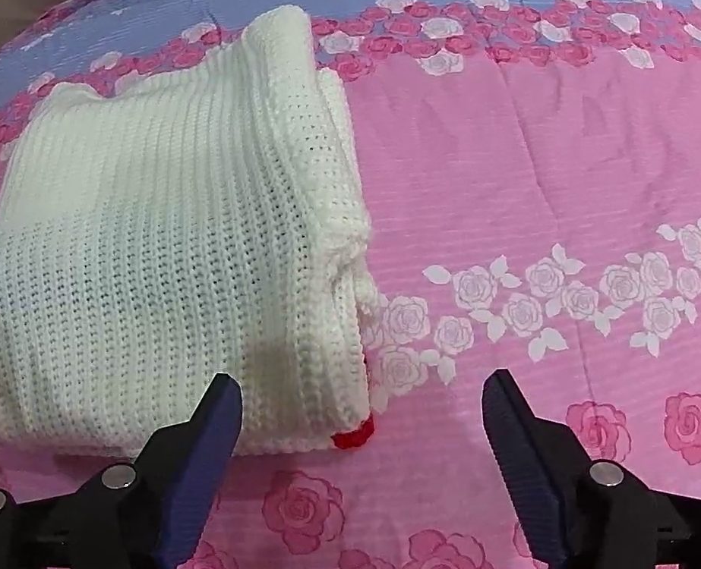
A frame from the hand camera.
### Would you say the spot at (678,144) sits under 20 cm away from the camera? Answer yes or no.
no

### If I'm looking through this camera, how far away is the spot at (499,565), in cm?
approx. 17.8 cm

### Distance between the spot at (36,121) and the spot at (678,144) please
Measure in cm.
approx. 47.2 cm

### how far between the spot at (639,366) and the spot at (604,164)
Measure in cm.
approx. 14.2 cm

